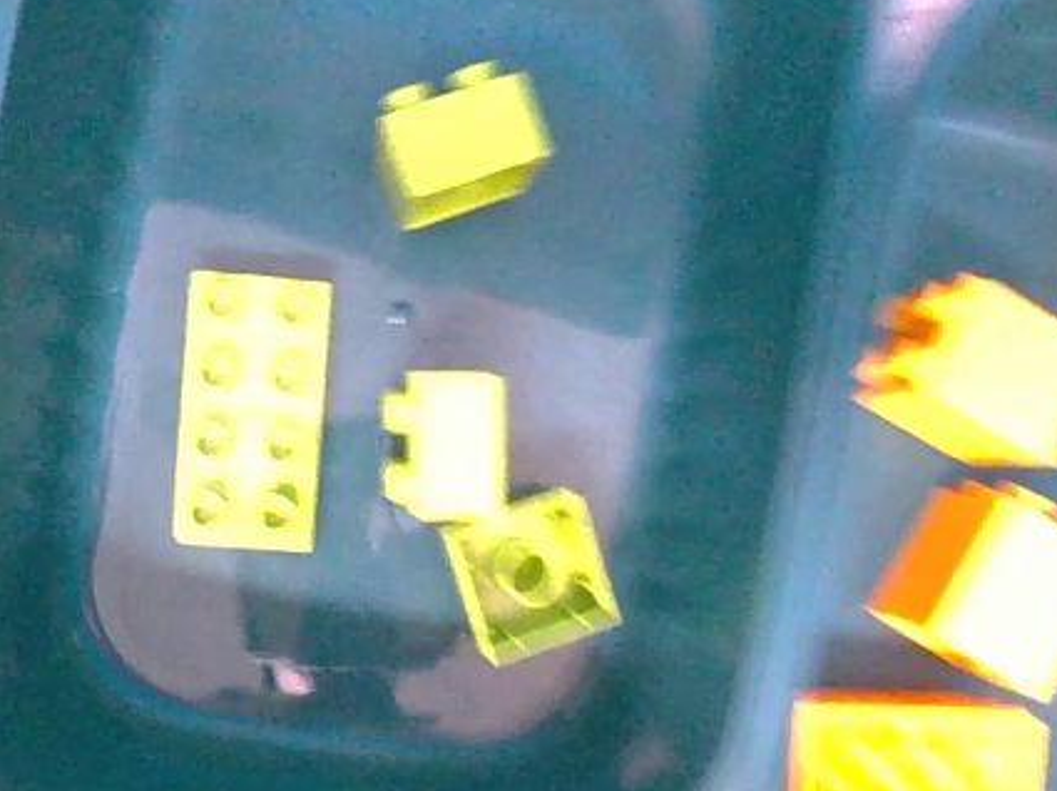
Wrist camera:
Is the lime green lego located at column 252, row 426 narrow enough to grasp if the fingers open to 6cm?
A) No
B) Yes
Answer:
B
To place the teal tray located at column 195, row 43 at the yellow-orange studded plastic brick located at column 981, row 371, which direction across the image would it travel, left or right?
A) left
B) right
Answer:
B
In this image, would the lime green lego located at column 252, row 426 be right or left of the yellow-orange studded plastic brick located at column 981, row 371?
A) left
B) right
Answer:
A
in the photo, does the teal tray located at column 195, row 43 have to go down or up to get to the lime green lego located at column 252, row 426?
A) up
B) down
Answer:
B
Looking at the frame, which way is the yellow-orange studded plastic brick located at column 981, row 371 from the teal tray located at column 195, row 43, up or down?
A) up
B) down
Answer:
B
